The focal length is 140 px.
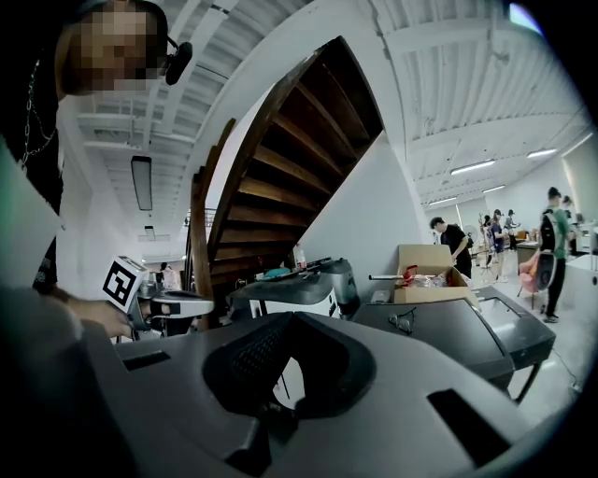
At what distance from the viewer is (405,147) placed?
4.642 ft

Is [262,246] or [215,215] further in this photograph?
[262,246]

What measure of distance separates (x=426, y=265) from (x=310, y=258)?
4.736 ft

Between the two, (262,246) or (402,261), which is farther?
(262,246)

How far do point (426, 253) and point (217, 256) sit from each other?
2.212 metres

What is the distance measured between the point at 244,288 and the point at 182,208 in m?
2.495

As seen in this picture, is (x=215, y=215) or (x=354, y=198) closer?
(x=215, y=215)

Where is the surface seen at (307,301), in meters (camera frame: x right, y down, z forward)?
(0.056, 0.298, 0.666)

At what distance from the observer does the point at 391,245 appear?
145.3 cm

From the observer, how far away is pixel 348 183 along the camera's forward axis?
167.6cm

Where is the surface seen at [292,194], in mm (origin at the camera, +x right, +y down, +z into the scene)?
(-40, -505, 1492)

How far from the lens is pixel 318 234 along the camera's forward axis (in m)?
1.970

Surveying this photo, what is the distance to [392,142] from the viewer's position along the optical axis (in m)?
1.356

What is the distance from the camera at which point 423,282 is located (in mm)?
794

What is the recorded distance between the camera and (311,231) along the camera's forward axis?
2023 millimetres

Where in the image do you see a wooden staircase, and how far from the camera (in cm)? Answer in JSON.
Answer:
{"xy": [281, 178], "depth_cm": 125.0}

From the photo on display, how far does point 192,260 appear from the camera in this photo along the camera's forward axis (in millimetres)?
1279

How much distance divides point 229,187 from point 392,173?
69.05 inches
